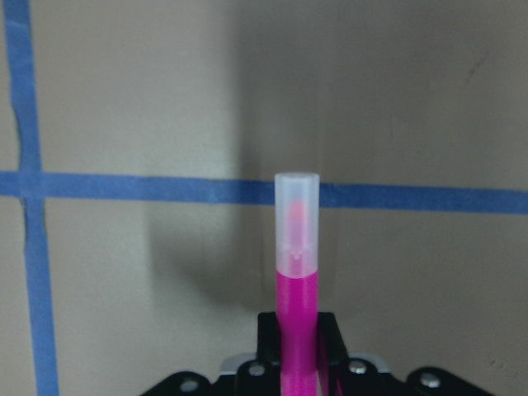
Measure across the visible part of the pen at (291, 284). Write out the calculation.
Physical span: about 1.5 cm
Edge pixels: (277, 284), (317, 284)
Apparent span = 317 - 277 = 40 px
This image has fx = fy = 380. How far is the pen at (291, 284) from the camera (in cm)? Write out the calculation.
Depth = focal length * physical span / apparent span = 380 * 1.5 / 40 = 14.2 cm
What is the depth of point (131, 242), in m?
0.179
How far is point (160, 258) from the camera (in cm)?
18.0
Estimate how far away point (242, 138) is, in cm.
17.1
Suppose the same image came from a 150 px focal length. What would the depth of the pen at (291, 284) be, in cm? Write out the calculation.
Depth = focal length * physical span / apparent span = 150 * 1.5 / 40 = 5.6 cm
